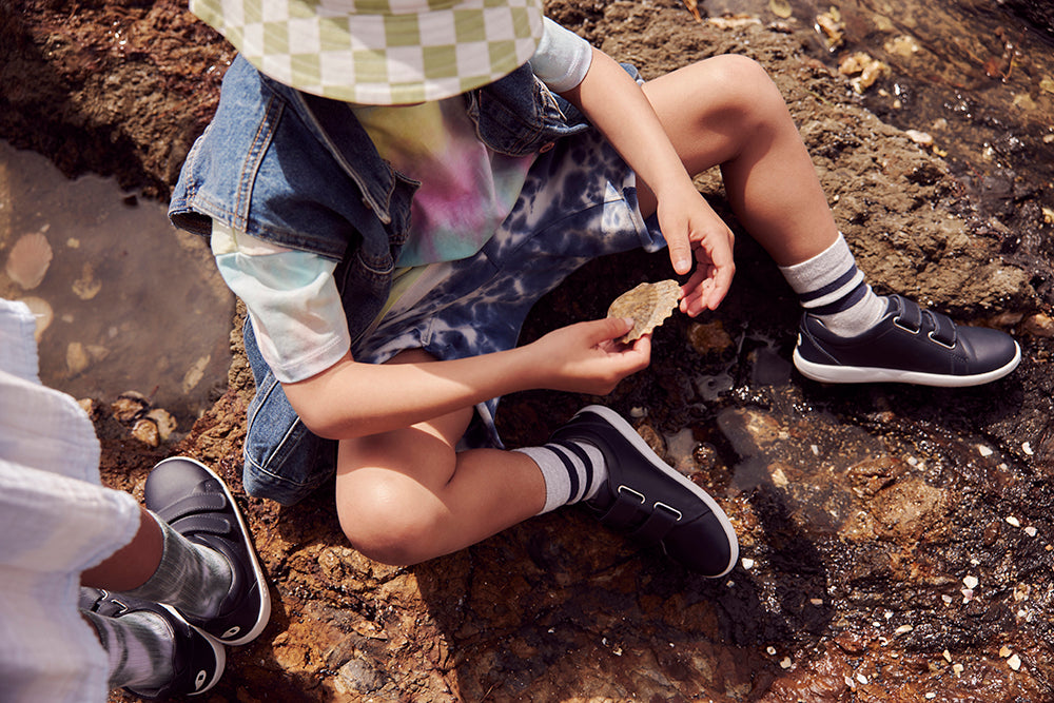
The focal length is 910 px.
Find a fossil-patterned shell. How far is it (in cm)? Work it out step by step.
Pixel: (646, 307)
Endpoints: (608, 316), (680, 287)
Size in the image = √((680 - 608)² + (316 - 287)²) = 78 px
Physical size ≈ 6.3 cm
Depth = focal length × physical size / size in the image = 910 × 6.3 / 78 = 73.5 cm
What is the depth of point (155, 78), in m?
0.97
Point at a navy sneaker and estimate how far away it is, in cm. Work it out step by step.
Pixel: (905, 350)
Endpoints: (794, 350), (1019, 352)
Size in the image = √((1019 - 794)² + (352 - 350)²) = 225 px
Physical size ≈ 21.0 cm
Depth = focal length × physical size / size in the image = 910 × 21.0 / 225 = 84.9 cm
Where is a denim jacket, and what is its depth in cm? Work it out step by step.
Pixel: (327, 214)
Endpoints: (245, 486), (523, 65)
Size in the image = √((523 - 245)² + (486 - 65)²) = 505 px
Physical size ≈ 34.8 cm
Depth = focal length × physical size / size in the image = 910 × 34.8 / 505 = 62.7 cm
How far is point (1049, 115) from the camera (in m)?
0.97
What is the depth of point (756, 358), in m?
0.92
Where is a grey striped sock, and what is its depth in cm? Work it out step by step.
Pixel: (188, 577)
Endpoints: (151, 513), (222, 600)
Size in the image = √((222 - 151)² + (600 - 513)²) = 112 px
Physical size ≈ 9.4 cm
Depth = focal length × physical size / size in the image = 910 × 9.4 / 112 = 76.4 cm
